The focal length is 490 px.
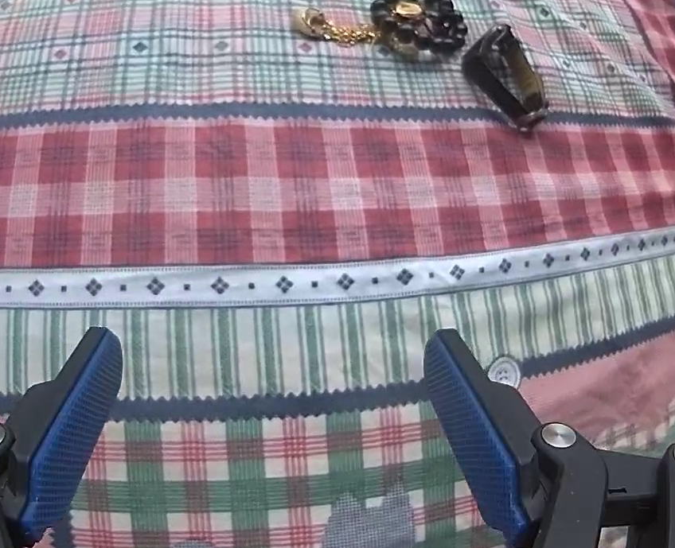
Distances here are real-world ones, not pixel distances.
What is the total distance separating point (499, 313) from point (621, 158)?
0.574 feet

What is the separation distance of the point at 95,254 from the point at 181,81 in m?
0.12

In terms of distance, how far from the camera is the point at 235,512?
22.1cm

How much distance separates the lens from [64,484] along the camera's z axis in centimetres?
7.4

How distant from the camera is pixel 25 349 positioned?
8.31 inches

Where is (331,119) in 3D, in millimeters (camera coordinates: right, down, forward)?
(-2, -90, 278)

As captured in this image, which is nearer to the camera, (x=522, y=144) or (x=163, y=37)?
(x=163, y=37)

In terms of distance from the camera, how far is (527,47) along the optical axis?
322mm

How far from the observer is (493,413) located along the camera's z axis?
0.09 m

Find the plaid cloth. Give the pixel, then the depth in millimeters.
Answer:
[275, 190], 260 millimeters

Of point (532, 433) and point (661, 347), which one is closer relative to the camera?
point (532, 433)

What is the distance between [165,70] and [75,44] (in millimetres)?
67

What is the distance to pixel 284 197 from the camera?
0.26 metres

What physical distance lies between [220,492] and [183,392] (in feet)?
0.18

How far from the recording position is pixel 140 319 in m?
0.23

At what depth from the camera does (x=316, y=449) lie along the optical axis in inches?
9.31

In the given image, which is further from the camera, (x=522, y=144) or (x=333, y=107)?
(x=522, y=144)

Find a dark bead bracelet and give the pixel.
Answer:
(422,19)

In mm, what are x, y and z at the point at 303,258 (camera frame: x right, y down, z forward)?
(-18, -8, 256)

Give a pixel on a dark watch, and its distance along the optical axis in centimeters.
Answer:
(509, 79), 30.1 centimeters
